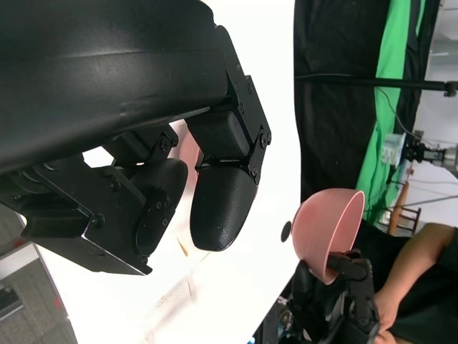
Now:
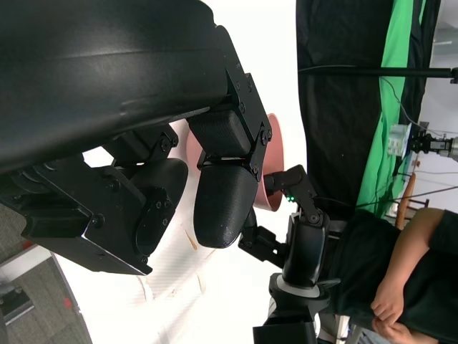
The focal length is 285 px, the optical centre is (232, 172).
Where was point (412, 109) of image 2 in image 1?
[407, 119]
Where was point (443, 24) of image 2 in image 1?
[439, 36]
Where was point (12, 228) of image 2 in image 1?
[4, 227]
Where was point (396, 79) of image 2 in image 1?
[391, 90]
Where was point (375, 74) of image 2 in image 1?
[370, 84]
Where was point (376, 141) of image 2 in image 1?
[370, 150]
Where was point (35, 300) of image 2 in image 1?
[25, 299]
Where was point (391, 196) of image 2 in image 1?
[384, 203]
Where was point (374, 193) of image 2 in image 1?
[367, 200]
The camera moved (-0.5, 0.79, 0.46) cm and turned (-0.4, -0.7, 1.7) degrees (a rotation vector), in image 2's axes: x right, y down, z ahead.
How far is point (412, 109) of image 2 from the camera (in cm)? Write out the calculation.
In image 1: (407, 119)
Lens distortion: small
Corrected for the turn = (407, 119) rotated by (0.4, 0.7, -1.7) degrees = (410, 111)
Disparity in x = 410 - 412 = -2 px, too small to triangulate
Depth ≈ 120.1 cm
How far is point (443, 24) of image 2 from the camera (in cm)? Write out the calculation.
In image 1: (439, 36)
Lens distortion: small
Corrected for the turn = (439, 36) rotated by (0.4, 0.7, -1.7) degrees = (441, 26)
Disparity in x = 441 - 443 = -2 px, too small to triangulate
Depth ≈ 135.6 cm
